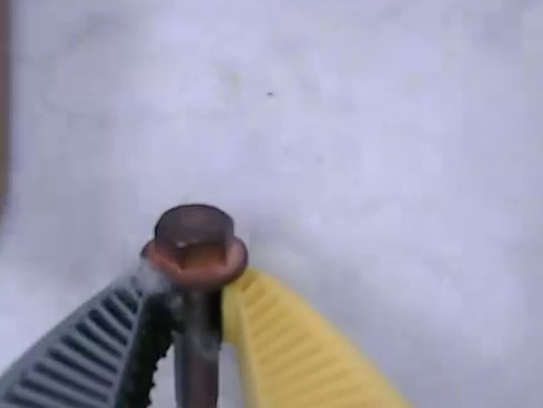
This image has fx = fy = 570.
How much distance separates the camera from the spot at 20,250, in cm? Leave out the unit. 15.0
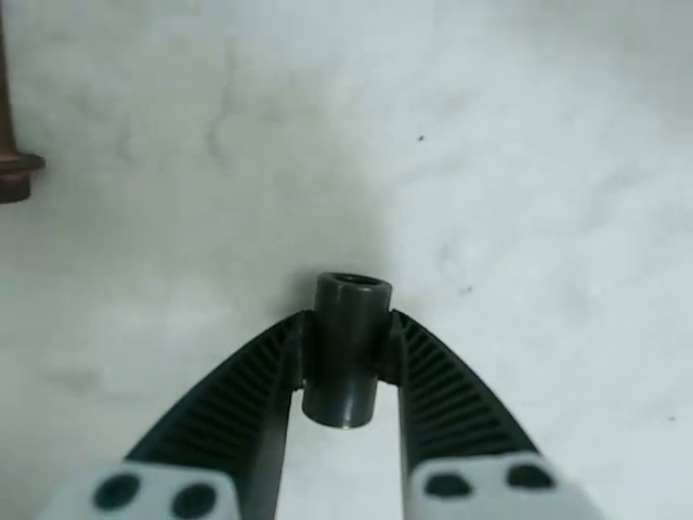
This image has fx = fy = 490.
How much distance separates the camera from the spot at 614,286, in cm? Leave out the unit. 12.4
